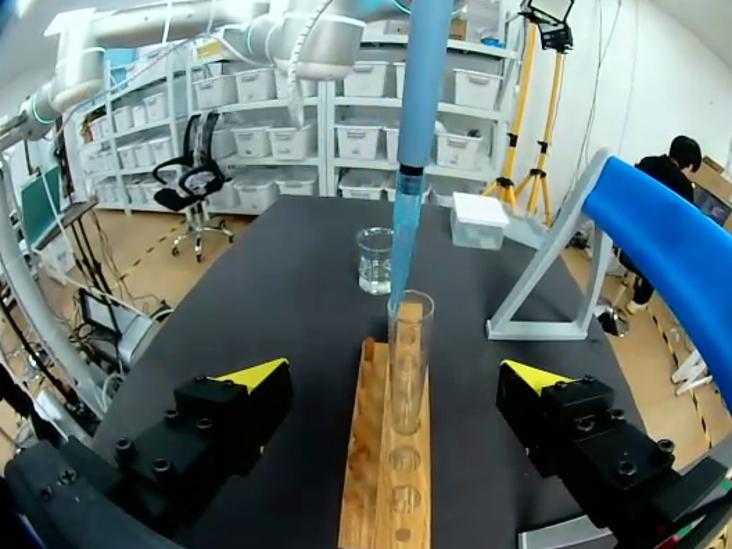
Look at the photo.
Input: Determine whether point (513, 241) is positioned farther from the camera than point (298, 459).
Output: Yes
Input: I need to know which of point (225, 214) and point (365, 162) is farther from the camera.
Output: Point (225, 214)
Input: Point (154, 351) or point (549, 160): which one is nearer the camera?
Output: Point (154, 351)
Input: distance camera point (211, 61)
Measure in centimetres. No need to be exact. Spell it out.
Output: One hundred forty-nine centimetres
